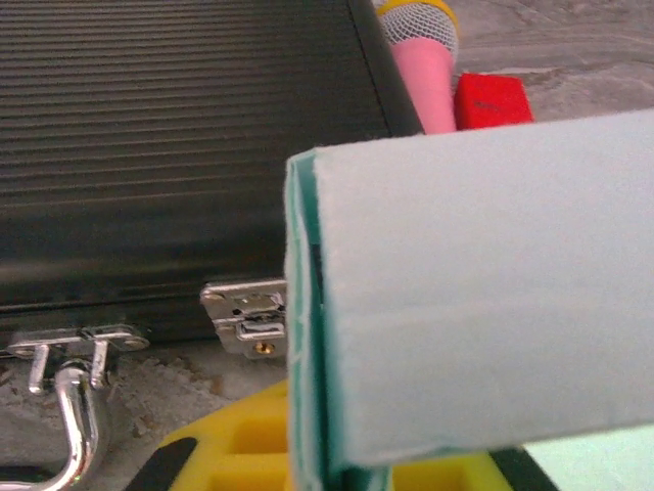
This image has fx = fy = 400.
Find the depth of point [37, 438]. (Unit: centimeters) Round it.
It's about 12cm away.
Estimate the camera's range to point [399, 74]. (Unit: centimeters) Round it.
13cm.
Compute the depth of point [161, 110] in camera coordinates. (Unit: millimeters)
I'd say 110mm.
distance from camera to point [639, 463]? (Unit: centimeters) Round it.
12cm, roughly.
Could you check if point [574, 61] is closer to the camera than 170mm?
no
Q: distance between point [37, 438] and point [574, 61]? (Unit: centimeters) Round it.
About 34cm.
